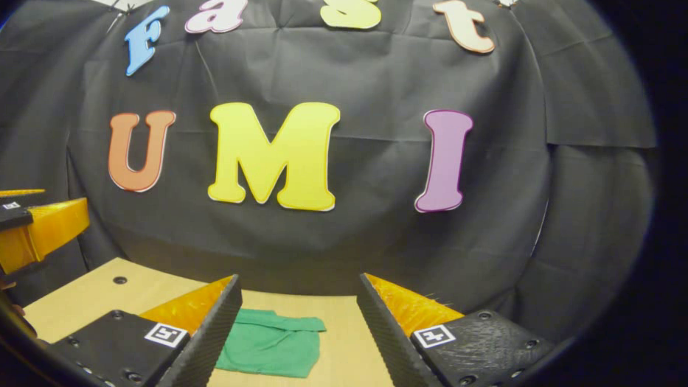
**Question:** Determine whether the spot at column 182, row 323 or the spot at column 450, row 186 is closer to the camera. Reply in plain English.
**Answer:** the spot at column 182, row 323

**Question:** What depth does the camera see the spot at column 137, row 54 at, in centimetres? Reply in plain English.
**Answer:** Its depth is about 42.5 centimeters.

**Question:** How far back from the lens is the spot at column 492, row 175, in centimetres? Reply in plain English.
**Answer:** Estimated at 61.0 centimeters.

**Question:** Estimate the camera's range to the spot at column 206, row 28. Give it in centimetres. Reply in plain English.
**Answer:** That's 48.3 centimeters.

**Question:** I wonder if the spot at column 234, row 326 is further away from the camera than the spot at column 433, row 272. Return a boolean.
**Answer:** False

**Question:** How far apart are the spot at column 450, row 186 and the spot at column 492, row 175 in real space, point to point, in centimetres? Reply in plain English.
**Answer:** The distance is about 16.8 centimeters.

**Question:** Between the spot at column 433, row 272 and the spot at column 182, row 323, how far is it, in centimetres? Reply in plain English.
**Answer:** My estimate is 75.6 centimeters.

